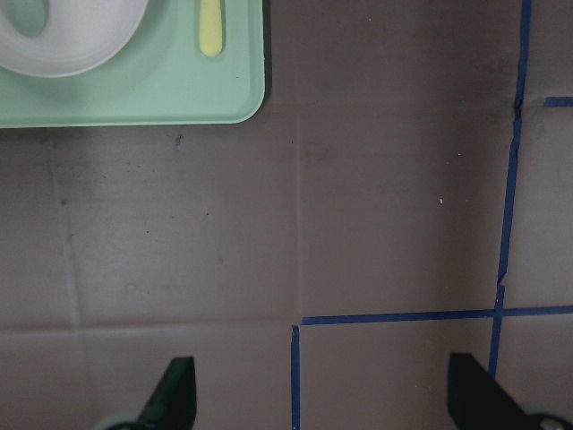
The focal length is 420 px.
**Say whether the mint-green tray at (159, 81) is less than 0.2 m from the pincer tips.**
no

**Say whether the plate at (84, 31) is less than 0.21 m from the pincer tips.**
no

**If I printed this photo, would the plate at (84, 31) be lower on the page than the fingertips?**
no

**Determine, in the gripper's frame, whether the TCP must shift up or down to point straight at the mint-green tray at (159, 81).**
up

